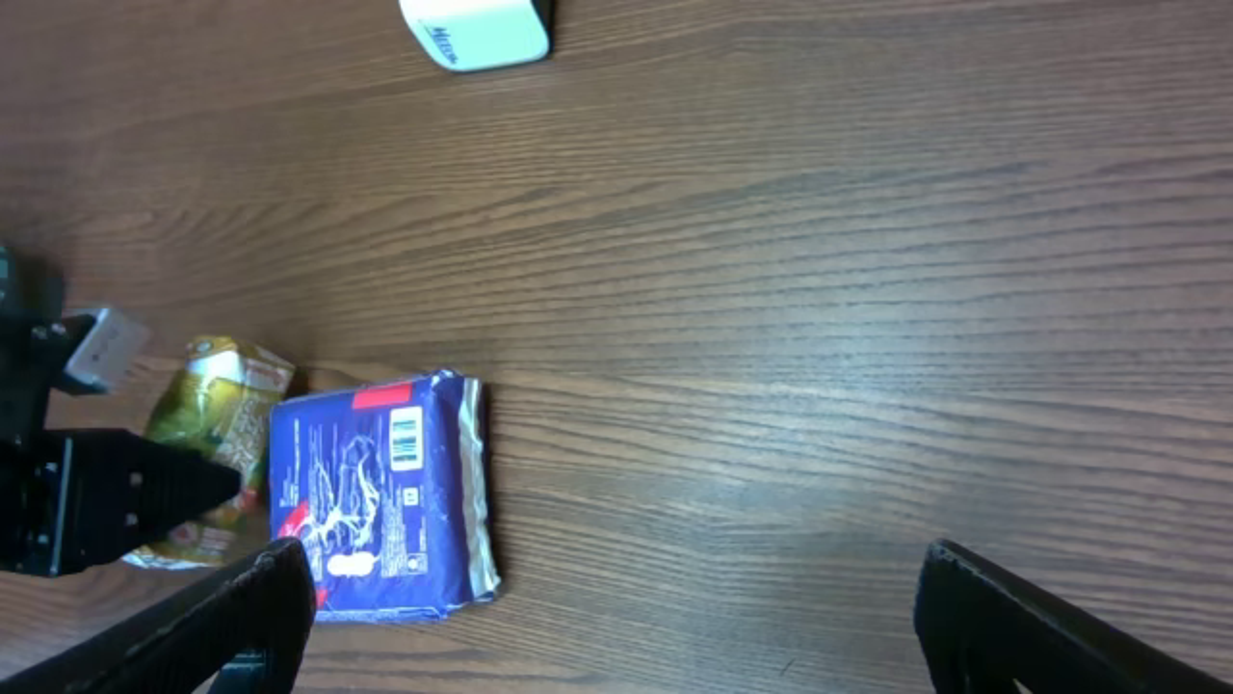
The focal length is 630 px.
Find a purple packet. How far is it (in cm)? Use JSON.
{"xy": [378, 498], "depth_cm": 33.3}
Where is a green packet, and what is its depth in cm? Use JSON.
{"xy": [234, 378], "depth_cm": 38.1}
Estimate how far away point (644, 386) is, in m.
0.36
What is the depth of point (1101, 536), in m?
0.28
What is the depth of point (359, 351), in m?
0.43
